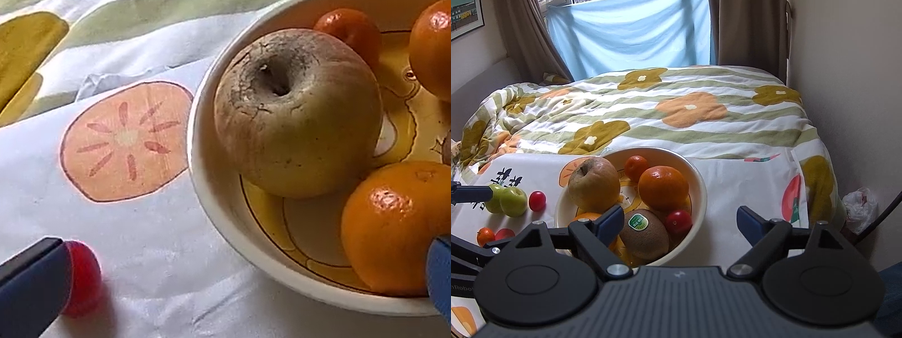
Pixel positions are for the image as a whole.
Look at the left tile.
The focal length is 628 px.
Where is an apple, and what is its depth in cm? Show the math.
Position in the image: (297, 111)
Opposite edges: (213, 113), (384, 113)
Span in the image = 384 - 213 = 171 px
Physical span ≈ 7.2 cm
Depth = focal length · physical span / span in the image = 628 · 7.2 / 171 = 26.4 cm
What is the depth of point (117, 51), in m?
0.683
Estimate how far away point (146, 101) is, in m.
0.363
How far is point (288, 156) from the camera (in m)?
0.249
